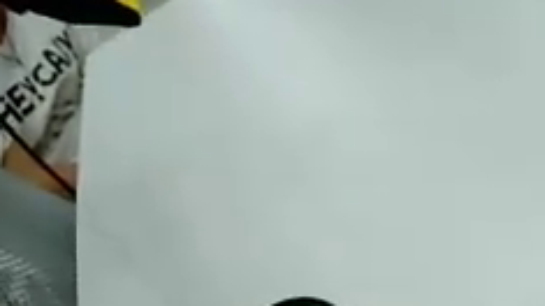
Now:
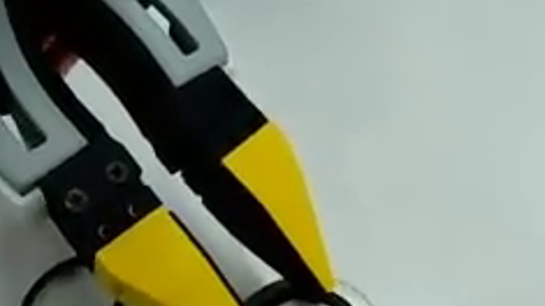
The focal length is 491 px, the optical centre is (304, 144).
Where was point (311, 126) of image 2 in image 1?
[508, 90]
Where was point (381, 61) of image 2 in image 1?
out of view
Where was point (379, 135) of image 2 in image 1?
out of view
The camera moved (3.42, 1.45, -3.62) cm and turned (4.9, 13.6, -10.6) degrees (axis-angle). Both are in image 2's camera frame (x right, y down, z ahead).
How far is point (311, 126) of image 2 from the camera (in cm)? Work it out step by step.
Same point in image 1: (508, 90)
Lens distortion: too large to triangulate
Estimated depth ≈ 23.8 cm
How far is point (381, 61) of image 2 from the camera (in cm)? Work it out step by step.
Same point in image 1: out of view, so can't triangulate
Estimated depth ≈ 28.8 cm
